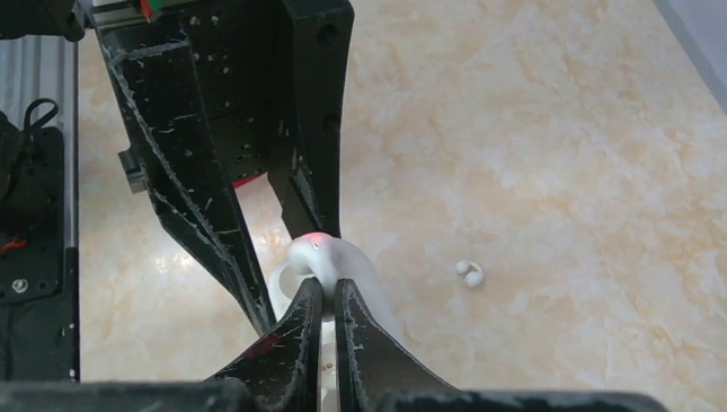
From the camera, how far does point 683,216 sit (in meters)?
0.494

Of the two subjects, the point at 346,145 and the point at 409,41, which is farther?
the point at 409,41

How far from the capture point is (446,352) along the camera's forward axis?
1.446ft

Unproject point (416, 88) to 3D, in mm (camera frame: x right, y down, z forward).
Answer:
(59, -133, 563)

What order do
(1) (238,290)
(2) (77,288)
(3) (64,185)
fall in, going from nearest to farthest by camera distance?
(1) (238,290)
(2) (77,288)
(3) (64,185)

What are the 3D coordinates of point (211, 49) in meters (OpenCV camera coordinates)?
(-0.048, -0.049, 0.152)

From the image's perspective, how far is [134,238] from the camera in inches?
19.27

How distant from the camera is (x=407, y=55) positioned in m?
0.583

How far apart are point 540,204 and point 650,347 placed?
0.162m

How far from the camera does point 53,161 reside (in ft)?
1.695

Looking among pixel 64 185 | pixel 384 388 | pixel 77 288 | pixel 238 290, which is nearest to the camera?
pixel 384 388

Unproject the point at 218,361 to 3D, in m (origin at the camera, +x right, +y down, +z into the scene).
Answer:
(-0.134, 0.143, 0.438)

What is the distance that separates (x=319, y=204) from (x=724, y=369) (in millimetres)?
443

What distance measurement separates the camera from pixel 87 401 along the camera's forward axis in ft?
0.105

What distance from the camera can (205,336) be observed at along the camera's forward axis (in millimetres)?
448

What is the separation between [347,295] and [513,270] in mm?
381

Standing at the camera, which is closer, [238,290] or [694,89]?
[238,290]

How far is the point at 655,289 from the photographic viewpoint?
18.25 inches

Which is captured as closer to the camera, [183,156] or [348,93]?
[183,156]

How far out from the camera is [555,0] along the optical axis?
0.616 meters

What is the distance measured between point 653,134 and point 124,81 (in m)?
0.551

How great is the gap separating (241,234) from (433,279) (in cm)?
32.5

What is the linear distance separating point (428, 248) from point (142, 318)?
0.285 meters
